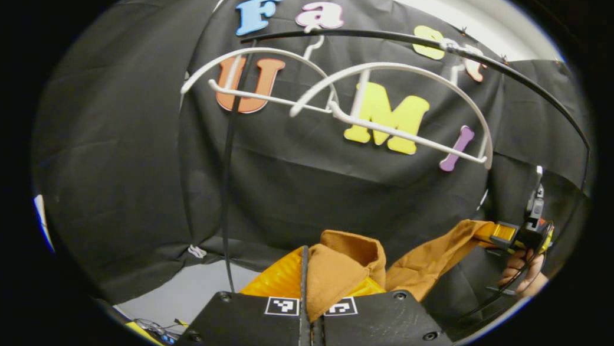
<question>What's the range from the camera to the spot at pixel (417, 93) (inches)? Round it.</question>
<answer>About 26 in</answer>
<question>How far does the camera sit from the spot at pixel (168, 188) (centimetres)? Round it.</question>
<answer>About 75 cm</answer>
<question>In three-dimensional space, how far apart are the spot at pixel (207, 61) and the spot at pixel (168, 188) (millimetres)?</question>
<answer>About 715 mm</answer>
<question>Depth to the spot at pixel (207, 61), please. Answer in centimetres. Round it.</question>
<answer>About 66 cm</answer>
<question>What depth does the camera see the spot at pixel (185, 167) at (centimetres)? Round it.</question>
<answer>About 81 cm</answer>
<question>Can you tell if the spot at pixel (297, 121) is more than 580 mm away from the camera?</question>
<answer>Yep</answer>
